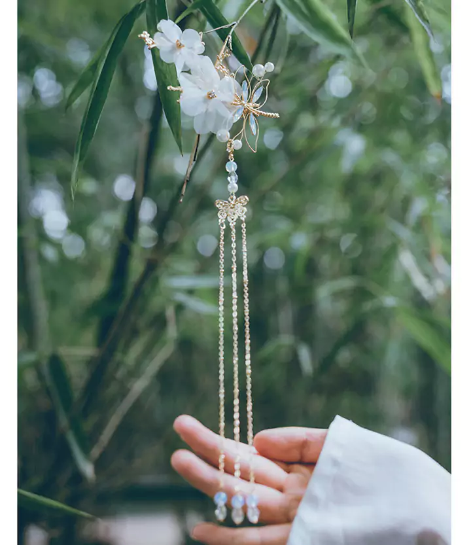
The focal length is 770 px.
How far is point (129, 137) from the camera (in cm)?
82.9
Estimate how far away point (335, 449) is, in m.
0.521
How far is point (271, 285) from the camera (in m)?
0.830
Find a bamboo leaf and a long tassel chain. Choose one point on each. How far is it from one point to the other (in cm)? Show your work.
Bamboo leaf: at (67, 415), depth ≈ 61.8 cm
Long tassel chain: at (233, 214), depth ≈ 48.6 cm
Difference across the image ≈ 20.2 cm
Depth difference = 61.8 - 48.6 = 13.2 cm
Distance = √(difference across the image² + depth difference²) = √(20.2² + 13.2²) = 24.1 cm
